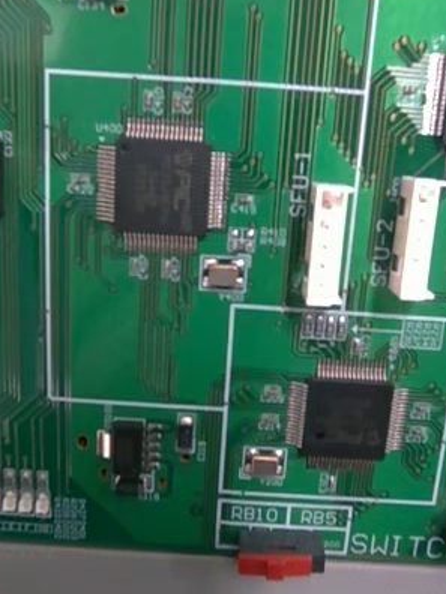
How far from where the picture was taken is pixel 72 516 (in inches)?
2.90

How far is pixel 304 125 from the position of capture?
61 millimetres

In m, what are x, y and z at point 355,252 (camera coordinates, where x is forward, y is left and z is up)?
(0.064, -0.014, 0.005)

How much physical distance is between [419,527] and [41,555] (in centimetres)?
4.8

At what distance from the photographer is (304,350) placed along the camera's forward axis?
0.220 ft

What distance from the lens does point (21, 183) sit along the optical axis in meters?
0.064

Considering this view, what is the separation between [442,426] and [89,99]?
5.4cm

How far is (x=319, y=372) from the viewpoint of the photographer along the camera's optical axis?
0.222 ft

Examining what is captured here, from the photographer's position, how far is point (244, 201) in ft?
0.207

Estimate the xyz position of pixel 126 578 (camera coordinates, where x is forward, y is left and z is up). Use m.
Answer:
(0.076, 0.012, -0.036)

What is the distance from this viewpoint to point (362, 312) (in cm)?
6.6

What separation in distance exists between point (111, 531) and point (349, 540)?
30 mm

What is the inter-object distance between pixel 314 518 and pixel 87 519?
2.8cm

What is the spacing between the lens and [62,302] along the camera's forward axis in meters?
0.067

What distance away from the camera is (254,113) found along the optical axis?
0.061 meters

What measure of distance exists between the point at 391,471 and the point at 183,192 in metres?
0.041

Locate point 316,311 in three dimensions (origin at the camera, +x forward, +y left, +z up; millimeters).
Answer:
(66, -10, -2)
